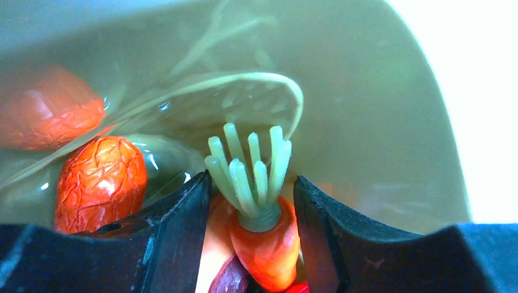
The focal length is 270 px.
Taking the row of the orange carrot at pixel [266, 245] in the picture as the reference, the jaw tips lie above it.
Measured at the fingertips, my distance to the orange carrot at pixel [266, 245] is 3.4 centimeters.
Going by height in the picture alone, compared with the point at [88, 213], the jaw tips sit higher.
